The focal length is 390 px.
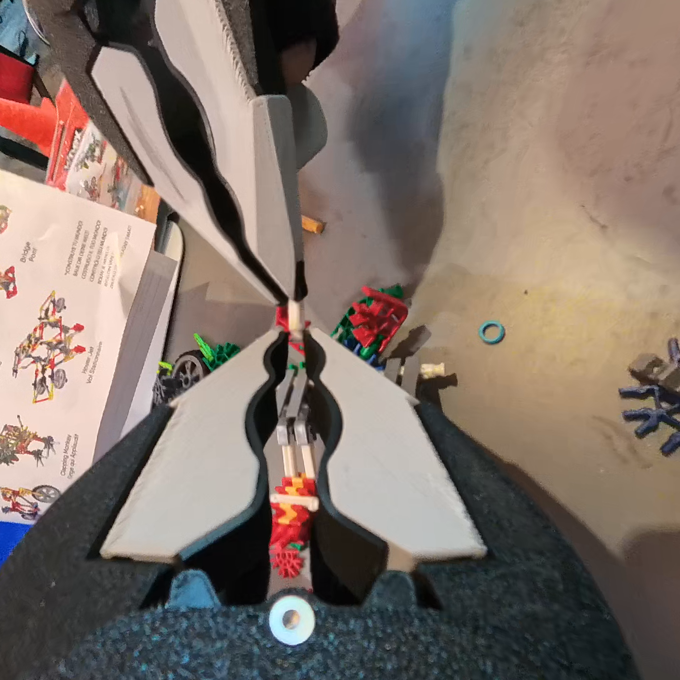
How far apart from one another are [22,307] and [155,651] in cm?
18.5

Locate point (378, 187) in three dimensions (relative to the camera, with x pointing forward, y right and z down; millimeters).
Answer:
(212, 18, -78)

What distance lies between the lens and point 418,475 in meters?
0.08

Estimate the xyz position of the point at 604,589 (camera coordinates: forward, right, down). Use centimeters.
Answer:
(13.4, 8.8, 8.5)

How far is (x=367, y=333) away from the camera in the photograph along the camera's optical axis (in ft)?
0.57

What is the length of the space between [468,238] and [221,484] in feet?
0.50

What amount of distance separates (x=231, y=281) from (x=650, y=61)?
8.66 inches

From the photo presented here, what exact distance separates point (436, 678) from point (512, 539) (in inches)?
1.13

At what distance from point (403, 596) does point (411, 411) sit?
0.04 meters

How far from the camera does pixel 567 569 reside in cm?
6.2

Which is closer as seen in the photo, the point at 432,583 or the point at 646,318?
the point at 432,583

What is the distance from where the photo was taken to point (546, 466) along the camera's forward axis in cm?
14.9

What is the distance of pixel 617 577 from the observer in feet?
0.44

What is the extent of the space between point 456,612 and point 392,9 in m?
0.27

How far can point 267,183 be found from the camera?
124 millimetres

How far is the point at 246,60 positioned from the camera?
10.8 cm

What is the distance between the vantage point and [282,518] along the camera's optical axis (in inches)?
6.45

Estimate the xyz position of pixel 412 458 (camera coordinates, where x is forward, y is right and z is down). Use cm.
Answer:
(8.1, 1.5, 2.5)

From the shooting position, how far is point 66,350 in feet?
0.56
